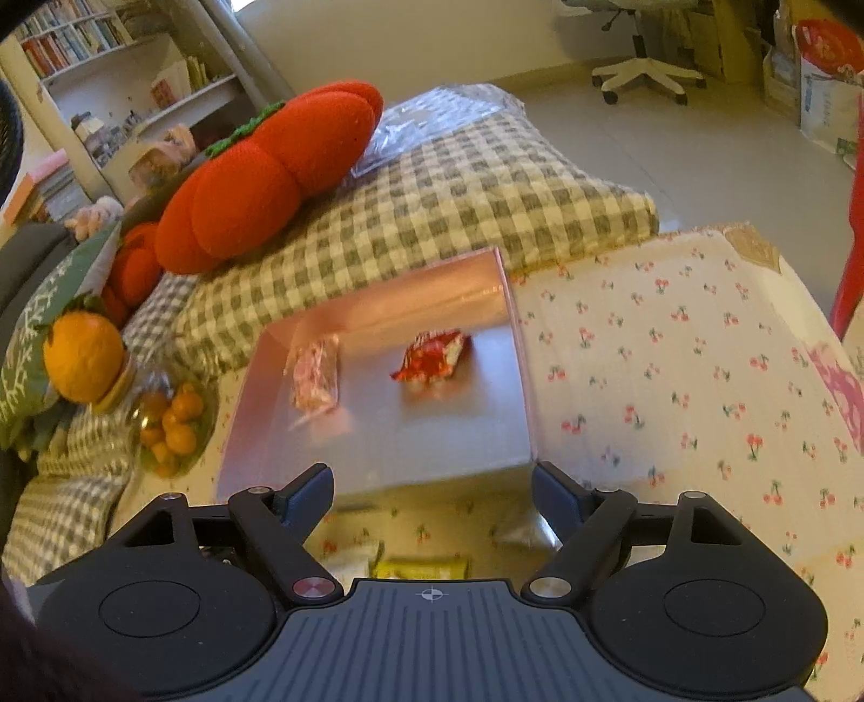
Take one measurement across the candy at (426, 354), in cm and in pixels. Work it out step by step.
Real size ~ 3.9 cm
Endpoints: (410, 345), (453, 371)
Size in the image = sqrt((453 - 410)**2 + (371 - 345)**2) = 50 px
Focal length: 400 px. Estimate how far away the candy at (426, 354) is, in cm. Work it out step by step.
Depth = focal length * real size / size in the image = 400 * 3.9 / 50 = 31.2 cm
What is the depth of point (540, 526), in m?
0.21
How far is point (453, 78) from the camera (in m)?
1.63
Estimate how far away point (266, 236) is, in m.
0.41
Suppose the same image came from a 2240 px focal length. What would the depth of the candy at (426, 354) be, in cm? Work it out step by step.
Depth = focal length * real size / size in the image = 2240 * 3.9 / 50 = 174.7 cm
